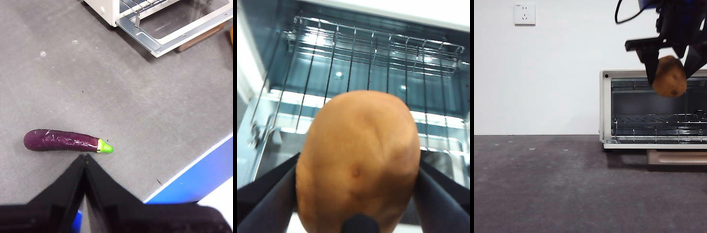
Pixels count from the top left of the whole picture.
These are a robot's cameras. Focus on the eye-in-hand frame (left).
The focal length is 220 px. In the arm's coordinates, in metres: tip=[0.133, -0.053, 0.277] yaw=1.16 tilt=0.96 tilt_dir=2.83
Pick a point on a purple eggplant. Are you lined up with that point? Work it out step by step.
Purple eggplant: pixel (66, 141)
Spot straight below the gripper: (109, 232)
Offset right in the image ≈ -0.065 m
Offset up in the image ≈ 0.142 m
Image right, in the arm's axes = (cos(yaw), sin(yaw)) = (cos(1.16), sin(1.16)) = (0.399, 0.917)
Image up, in the arm's axes = (-sin(yaw), cos(yaw)) = (-0.917, 0.399)
Move = offset right × image right + offset up × image up = -0.065 × (0.399, 0.917) + 0.142 × (-0.917, 0.399) = (-0.156, -0.003) m
Goal = tip + move = (0.133, -0.053) + (-0.156, -0.003) = (-0.023, -0.056) m
Length of the move = √((-0.156)² + (-0.003)²) = 0.156 m
Lined up (within 0.02 m)? 0.156 ≥ 0.02, so no
